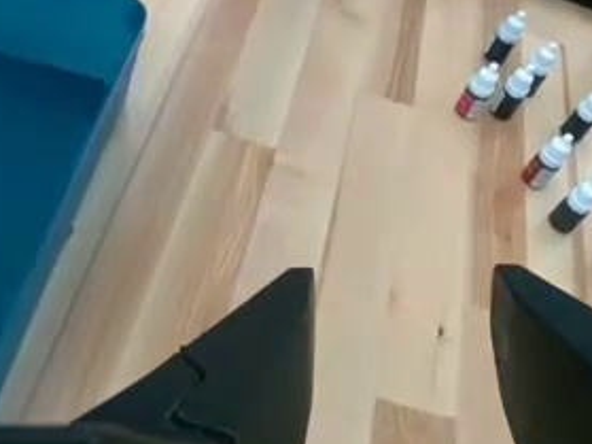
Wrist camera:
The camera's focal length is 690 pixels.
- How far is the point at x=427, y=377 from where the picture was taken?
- ~38.3 cm
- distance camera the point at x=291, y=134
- ~45.8 cm
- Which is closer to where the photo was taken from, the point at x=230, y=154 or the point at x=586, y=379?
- The point at x=586, y=379
